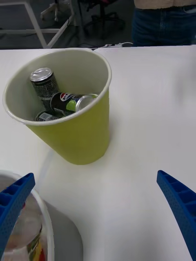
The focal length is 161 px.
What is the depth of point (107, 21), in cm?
268.4
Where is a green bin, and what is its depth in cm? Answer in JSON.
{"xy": [77, 138], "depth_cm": 30.4}
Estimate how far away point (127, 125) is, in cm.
48.7
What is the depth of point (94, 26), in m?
2.724
